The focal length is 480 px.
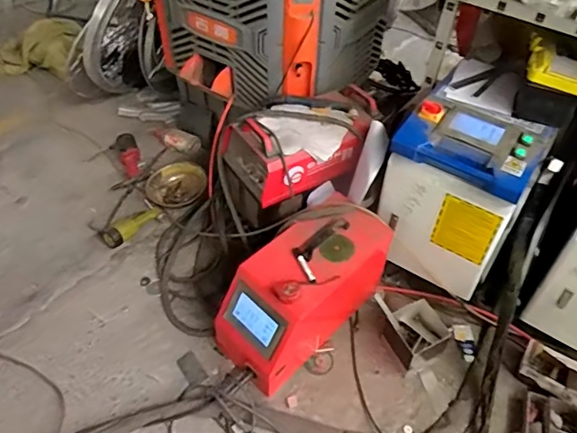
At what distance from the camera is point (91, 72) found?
2.348m

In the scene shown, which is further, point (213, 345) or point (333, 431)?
point (213, 345)

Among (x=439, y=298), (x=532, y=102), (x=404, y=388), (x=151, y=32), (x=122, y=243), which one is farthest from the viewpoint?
(x=151, y=32)

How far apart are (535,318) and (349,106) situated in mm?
1000

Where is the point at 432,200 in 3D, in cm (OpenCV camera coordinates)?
(47.3, -5.2, 152.9)

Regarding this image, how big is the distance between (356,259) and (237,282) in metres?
0.385

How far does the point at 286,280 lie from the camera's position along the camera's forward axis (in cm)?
140.6

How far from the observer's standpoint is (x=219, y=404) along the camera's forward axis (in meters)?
1.525

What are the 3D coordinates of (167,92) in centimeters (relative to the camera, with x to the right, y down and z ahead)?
(-63.3, -65.2, 250.7)

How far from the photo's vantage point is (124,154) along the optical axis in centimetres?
229.5

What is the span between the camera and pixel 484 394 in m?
1.538

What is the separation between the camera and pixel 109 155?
7.678ft

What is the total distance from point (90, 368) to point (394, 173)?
1168 millimetres

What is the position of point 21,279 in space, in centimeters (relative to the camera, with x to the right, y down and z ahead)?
(-94.0, 22.0, 177.9)

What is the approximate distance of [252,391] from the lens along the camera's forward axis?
60.60 inches

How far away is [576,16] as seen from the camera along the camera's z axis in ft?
4.130

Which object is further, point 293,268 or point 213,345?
point 213,345

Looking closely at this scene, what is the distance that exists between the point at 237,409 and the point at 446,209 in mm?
899

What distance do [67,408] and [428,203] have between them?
1.274m

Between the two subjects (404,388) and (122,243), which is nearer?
(404,388)

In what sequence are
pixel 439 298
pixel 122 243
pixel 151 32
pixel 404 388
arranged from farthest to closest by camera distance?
pixel 151 32
pixel 122 243
pixel 439 298
pixel 404 388

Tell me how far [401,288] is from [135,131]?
160.6 cm

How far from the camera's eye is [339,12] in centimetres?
173.0
